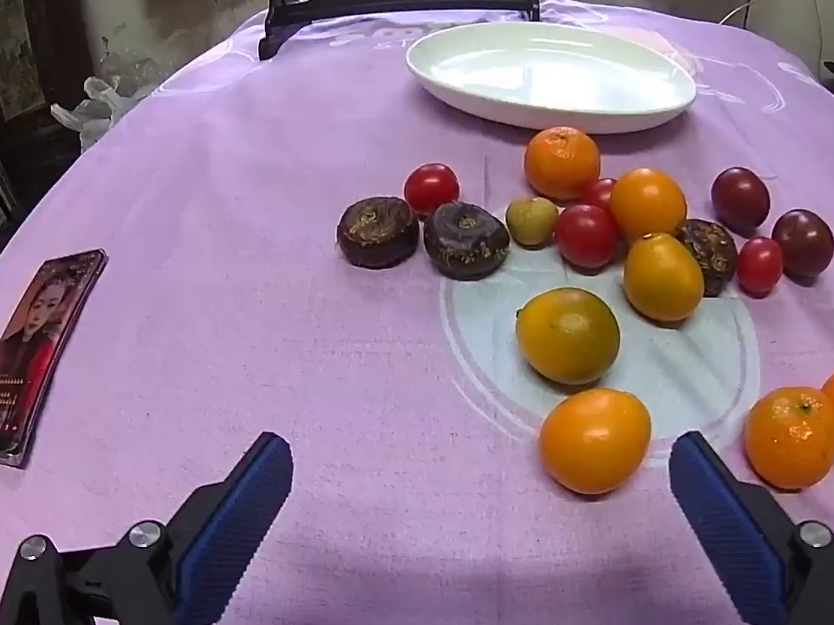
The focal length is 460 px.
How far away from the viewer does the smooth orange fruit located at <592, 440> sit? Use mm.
140 mm.
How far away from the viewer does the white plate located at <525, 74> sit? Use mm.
394 mm.
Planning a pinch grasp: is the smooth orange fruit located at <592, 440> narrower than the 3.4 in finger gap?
Yep.
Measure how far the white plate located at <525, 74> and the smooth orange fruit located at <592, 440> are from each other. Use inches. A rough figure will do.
14 in.
